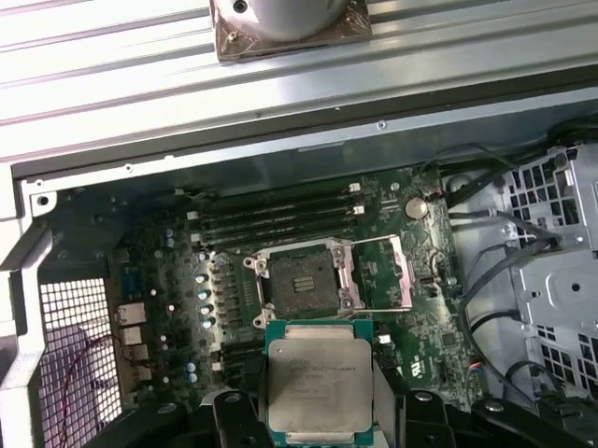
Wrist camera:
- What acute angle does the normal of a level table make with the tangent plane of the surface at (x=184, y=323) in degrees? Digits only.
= 87
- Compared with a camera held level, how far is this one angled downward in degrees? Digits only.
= 86
